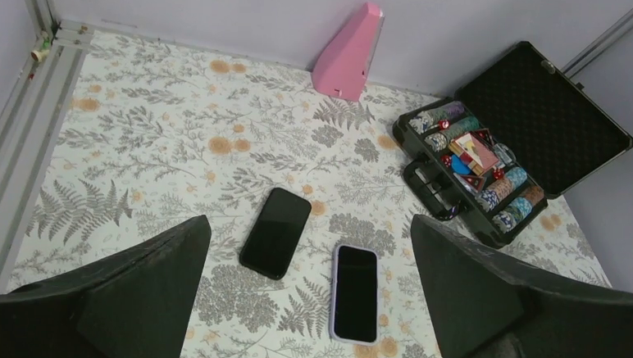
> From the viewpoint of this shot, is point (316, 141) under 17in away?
nope
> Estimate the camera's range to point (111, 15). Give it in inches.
roughly 26.2in
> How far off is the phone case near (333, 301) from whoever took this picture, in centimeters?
roughly 53.7cm
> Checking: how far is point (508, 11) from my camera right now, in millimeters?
roughly 759mm
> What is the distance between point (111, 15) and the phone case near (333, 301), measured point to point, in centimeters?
roughly 66.8cm
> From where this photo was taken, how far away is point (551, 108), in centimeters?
roughly 80.0cm
